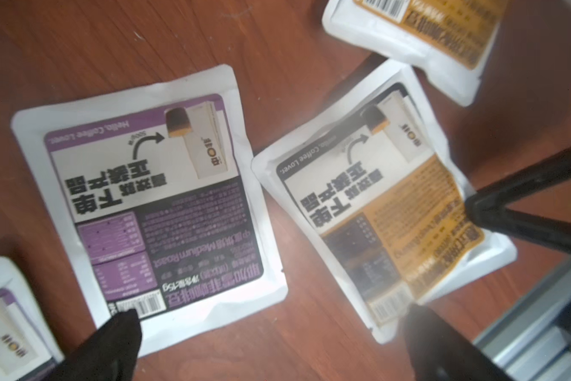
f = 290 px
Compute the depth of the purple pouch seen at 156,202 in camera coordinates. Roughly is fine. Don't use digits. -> Fourteen centimetres.
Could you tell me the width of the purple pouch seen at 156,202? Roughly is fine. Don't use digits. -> Ten centimetres.
